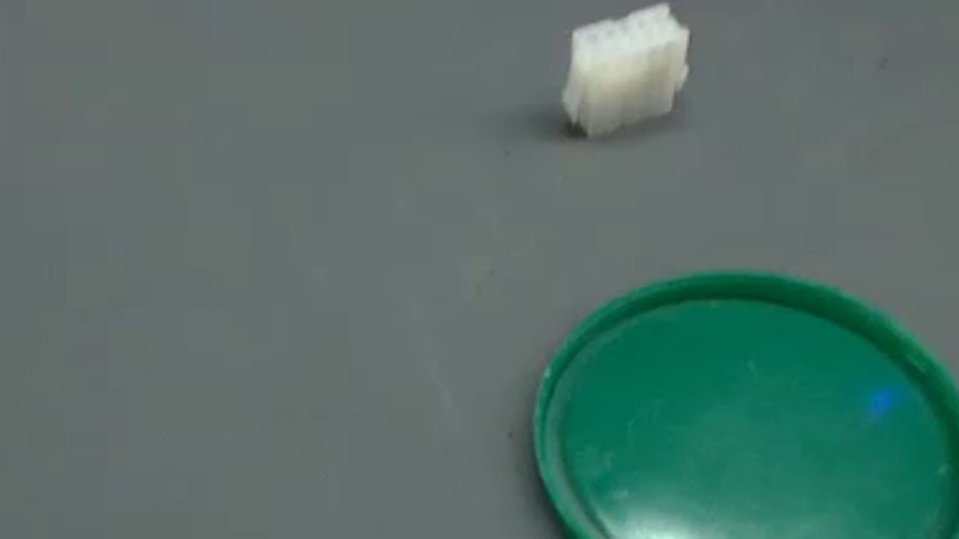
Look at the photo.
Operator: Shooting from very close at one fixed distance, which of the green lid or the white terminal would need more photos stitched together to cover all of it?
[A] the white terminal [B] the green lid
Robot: B
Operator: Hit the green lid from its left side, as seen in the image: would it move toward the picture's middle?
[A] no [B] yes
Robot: A
